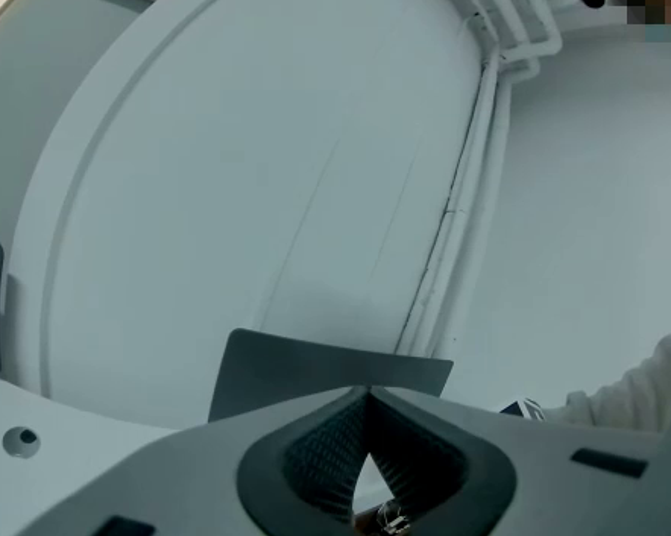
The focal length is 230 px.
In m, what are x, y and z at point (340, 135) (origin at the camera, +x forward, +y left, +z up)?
(0.566, -0.007, 0.351)

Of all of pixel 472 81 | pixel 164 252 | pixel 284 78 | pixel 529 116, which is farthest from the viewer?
pixel 529 116

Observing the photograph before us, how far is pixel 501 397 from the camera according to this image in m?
0.75

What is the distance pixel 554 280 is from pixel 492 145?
749mm

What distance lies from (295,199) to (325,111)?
0.814 feet

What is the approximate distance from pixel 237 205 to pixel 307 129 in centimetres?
24.9

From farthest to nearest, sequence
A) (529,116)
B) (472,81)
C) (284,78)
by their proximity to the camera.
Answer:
(529,116), (472,81), (284,78)

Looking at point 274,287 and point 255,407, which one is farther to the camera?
point 274,287

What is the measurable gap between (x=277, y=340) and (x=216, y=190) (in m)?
0.33

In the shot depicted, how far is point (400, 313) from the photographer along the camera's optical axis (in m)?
0.79

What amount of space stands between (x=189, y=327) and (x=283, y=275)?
23.9 cm

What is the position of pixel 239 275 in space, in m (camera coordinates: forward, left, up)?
(0.495, 0.213, -0.015)

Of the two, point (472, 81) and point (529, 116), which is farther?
point (529, 116)

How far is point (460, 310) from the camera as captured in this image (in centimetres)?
84.0

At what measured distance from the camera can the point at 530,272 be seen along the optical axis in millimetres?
828

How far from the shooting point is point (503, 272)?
36.41 inches

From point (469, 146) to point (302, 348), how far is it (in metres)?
1.02

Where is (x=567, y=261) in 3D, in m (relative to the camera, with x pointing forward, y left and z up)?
(0.715, -1.015, 0.041)

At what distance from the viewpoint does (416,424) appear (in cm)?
6.1

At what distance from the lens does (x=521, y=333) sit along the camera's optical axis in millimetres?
782

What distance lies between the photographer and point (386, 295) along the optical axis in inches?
29.02

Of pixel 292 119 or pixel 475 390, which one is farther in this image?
pixel 475 390

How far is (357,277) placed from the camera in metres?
0.66
